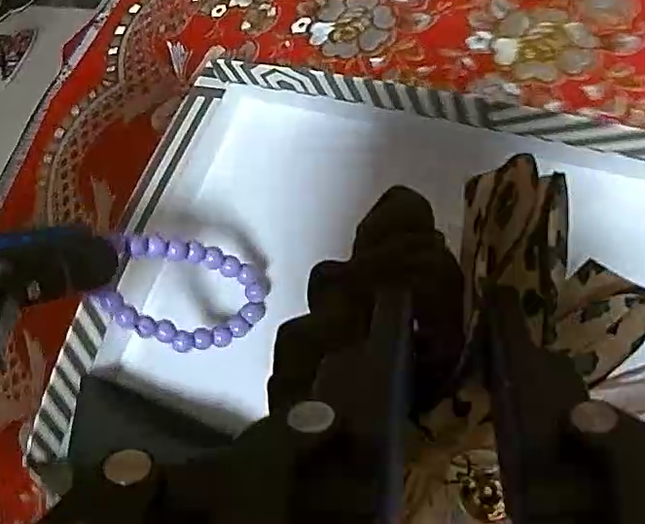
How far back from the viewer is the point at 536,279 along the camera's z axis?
0.115 metres

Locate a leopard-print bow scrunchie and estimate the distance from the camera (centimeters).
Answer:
[535, 253], 11.6 centimeters

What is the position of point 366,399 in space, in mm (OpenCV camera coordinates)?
(6, 20, 86)

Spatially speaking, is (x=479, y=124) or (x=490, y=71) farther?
(x=490, y=71)

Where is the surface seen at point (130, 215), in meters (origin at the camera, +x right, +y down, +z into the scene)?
(-0.094, -0.020, 0.281)

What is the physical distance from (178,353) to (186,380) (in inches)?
0.55

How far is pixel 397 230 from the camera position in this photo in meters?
0.145

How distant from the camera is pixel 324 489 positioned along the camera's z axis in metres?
0.075

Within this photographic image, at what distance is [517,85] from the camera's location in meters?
0.259

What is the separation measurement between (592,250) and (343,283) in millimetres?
123

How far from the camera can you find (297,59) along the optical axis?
1.047 feet

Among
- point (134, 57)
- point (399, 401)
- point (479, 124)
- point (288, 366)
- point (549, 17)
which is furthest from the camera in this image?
point (134, 57)

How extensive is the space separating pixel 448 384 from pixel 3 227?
14.32 inches

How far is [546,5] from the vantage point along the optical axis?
0.266m

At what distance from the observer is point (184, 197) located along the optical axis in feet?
0.998

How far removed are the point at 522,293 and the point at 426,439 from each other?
0.039 meters

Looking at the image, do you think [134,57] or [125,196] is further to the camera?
[134,57]

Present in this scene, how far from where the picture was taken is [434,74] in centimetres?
27.9
